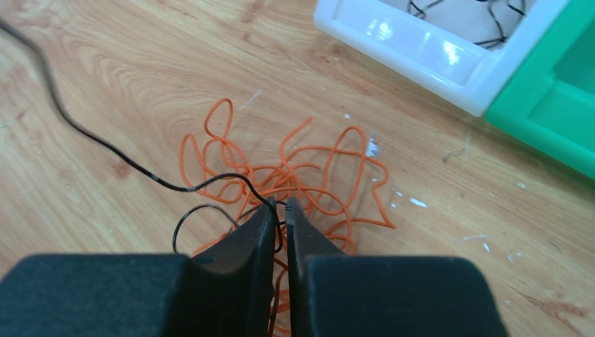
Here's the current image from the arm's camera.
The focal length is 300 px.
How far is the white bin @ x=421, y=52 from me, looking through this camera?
Looks like 16.2 cm.
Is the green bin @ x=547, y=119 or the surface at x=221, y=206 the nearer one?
The green bin @ x=547, y=119 is closest.
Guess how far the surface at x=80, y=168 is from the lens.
The depth is 22.2 cm.
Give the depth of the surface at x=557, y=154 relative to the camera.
Maybe 13.8 cm.
